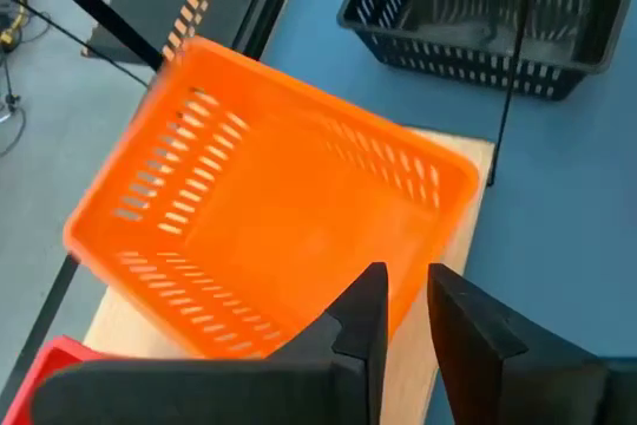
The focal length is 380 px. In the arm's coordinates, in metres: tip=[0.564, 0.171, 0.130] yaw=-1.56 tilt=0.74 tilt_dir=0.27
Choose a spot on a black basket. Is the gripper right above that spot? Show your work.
Black basket: at (453, 59)
Where the gripper would land: (443, 323)
Offset right in the picture: about 0.019 m
Offset up in the picture: about 0.150 m
Picture right, in the arm's axes = (cos(yaw), sin(yaw)) = (cos(-1.56), sin(-1.56)) = (0.011, -1.000)
Picture up, in the arm's axes = (-sin(yaw), cos(yaw)) = (1.000, 0.011)
Move = offset right * picture right + offset up * picture up = 0.019 * (0.011, -1.000) + 0.150 * (1.000, 0.011) = (0.150, -0.017) m
Target = tip + move = (0.564, 0.171) + (0.150, -0.017) = (0.714, 0.154) m
Distance to move = sqrt(0.150^2 + (-0.017)^2) = 0.151 m
Lined up (within 0.02 m)? 0.151 >= 0.02, so no
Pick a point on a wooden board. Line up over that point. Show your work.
Wooden board: at (123, 335)
Where the gripper would land: (443, 323)
Offset right in the picture: about -0.185 m
Offset up in the picture: about -0.008 m
Picture right, in the arm's axes = (cos(yaw), sin(yaw)) = (cos(-1.56), sin(-1.56)) = (0.011, -1.000)
Picture up, in the arm's axes = (-sin(yaw), cos(yaw)) = (1.000, 0.011)
Move = offset right * picture right + offset up * picture up = -0.185 * (0.011, -1.000) + (-0.008) * (1.000, 0.011) = (-0.010, 0.185) m
Target = tip + move = (0.564, 0.171) + (-0.010, 0.185) = (0.554, 0.356) m
Distance to move = sqrt((-0.010)^2 + 0.185^2) = 0.185 m
Already lined up (within 0.02 m)? 0.185 >= 0.02, so no
